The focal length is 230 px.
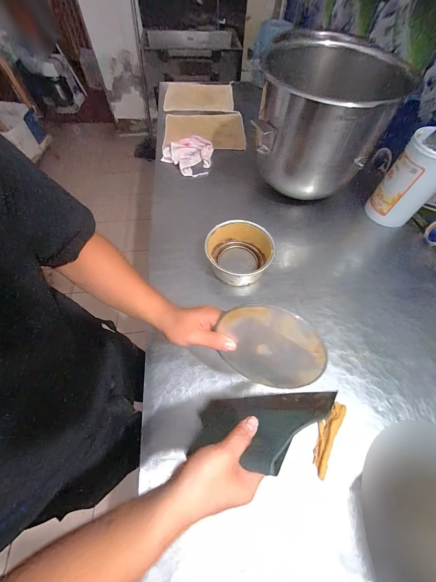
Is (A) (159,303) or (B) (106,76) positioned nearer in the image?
(A) (159,303)

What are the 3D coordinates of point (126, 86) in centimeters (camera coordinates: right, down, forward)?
(-65.6, -146.4, 163.1)

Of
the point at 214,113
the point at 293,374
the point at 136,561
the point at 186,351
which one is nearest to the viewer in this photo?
the point at 136,561

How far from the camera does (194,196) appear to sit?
2.671 ft

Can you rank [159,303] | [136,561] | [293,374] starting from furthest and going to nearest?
1. [159,303]
2. [293,374]
3. [136,561]

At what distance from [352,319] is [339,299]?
5.3 cm

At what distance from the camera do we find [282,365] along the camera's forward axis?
0.289 metres

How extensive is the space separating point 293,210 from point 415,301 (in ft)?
1.330

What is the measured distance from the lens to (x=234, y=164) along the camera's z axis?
74.9 centimetres

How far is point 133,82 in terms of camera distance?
5.177ft

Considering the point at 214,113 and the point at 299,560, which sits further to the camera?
the point at 214,113

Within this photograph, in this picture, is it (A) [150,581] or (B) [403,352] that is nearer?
(A) [150,581]

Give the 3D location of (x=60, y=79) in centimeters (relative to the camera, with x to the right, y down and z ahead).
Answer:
(-129.8, -174.8, 188.8)

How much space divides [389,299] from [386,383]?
0.203m

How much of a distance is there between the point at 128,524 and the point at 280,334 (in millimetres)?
224

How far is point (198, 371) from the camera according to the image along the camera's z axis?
1.558 ft

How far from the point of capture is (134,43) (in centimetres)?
135.8

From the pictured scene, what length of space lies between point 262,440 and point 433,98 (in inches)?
37.24

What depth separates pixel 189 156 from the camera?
0.776 meters

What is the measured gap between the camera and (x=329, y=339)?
0.510 m

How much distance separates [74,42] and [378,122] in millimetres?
2310

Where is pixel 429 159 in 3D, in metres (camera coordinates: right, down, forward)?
(0.480, -0.299, 0.506)

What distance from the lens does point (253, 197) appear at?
73.4 cm
